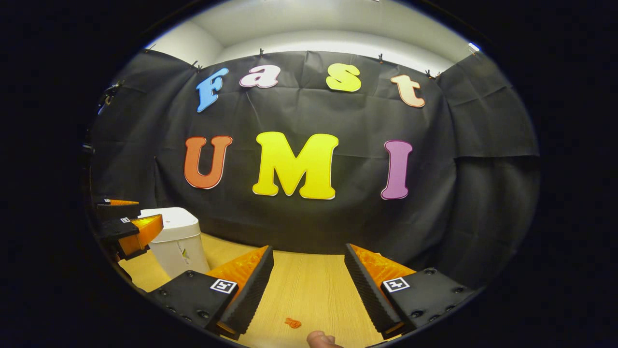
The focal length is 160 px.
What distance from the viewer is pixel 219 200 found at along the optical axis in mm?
638

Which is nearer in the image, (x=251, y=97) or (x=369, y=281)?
(x=369, y=281)

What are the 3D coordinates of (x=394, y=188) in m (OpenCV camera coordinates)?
(0.374, 0.051, 0.606)

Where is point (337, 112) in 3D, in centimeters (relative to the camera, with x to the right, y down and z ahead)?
(13.0, -34.5, 64.8)

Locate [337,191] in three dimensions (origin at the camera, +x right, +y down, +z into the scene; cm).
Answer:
(11.7, 6.4, 62.9)

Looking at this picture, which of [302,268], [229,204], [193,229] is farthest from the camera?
[229,204]

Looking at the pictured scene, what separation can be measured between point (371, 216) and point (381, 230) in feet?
0.33

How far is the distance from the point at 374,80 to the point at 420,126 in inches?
15.36

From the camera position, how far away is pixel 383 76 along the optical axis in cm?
65.0

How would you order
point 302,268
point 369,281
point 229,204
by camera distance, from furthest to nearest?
point 229,204, point 302,268, point 369,281

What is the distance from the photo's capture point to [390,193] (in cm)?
60.8

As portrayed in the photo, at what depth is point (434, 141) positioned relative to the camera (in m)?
0.58

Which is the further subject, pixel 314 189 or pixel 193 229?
pixel 314 189

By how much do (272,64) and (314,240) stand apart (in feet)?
3.85

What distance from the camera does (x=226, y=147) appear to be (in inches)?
25.44

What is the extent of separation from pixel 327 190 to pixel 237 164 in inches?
16.73

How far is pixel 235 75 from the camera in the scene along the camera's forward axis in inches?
26.06

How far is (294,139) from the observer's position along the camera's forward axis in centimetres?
64.1

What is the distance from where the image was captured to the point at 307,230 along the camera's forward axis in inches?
25.60

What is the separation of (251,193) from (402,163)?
2.284 ft

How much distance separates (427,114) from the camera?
1.930ft

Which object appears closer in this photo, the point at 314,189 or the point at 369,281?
the point at 369,281

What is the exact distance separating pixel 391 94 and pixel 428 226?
821 millimetres
